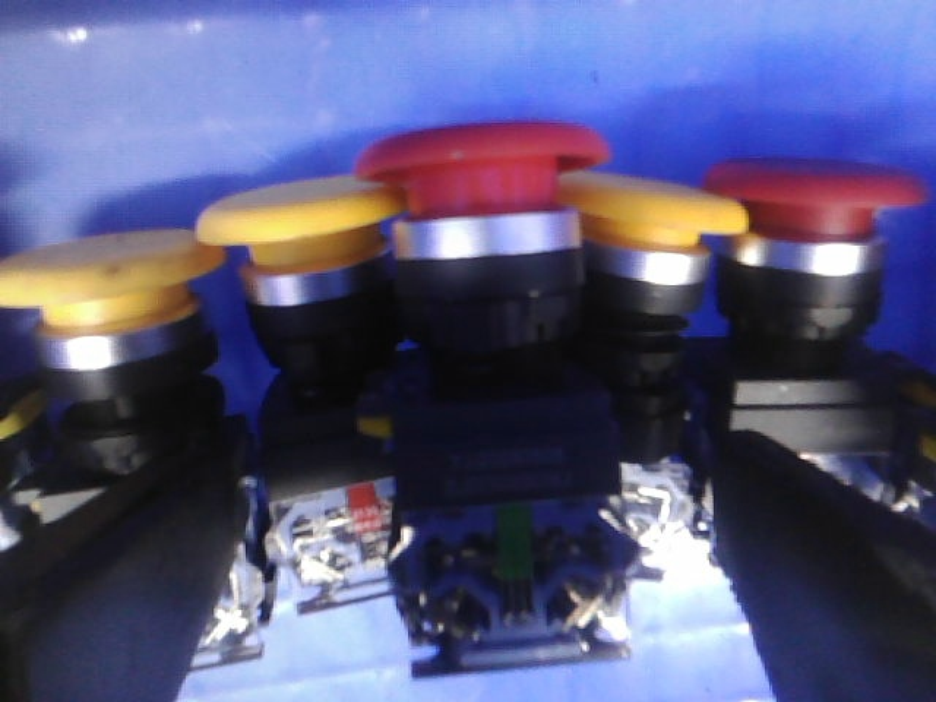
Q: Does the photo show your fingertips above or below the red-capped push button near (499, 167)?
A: below
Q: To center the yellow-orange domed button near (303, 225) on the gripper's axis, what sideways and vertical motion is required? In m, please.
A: left by 0.024 metres, up by 0.047 metres
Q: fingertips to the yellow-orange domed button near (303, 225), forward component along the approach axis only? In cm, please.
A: 1.0 centimetres
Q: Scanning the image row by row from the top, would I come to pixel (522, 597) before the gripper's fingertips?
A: no
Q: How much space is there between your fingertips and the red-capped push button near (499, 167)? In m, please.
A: 0.058 metres
